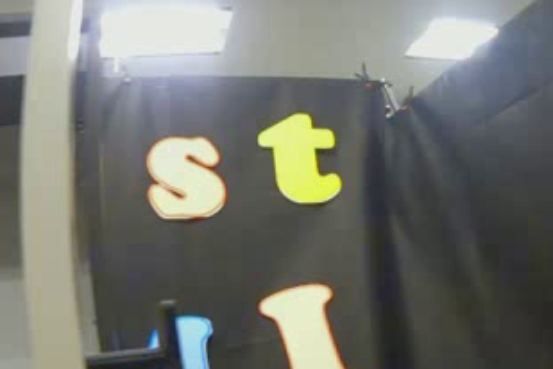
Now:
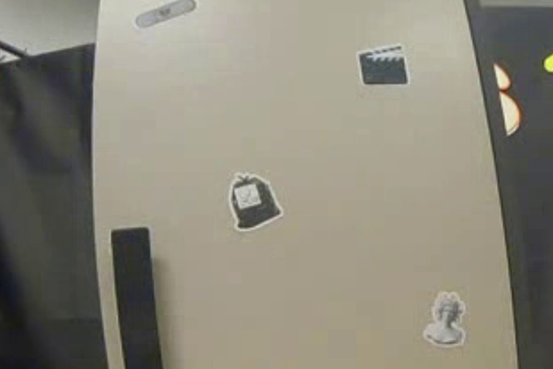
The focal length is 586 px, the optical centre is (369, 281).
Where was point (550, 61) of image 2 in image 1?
[264, 136]
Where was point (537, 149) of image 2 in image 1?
[242, 229]
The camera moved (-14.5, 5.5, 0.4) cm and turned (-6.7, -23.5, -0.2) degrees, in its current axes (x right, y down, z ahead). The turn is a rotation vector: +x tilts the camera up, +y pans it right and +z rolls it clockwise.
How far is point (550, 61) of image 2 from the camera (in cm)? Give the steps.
In image 1: (264, 136)
Lens distortion: too large to triangulate
Estimated depth ≈ 136.8 cm
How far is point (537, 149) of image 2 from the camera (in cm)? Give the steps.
In image 1: (242, 229)
Lens distortion: too large to triangulate
Estimated depth ≈ 132.9 cm
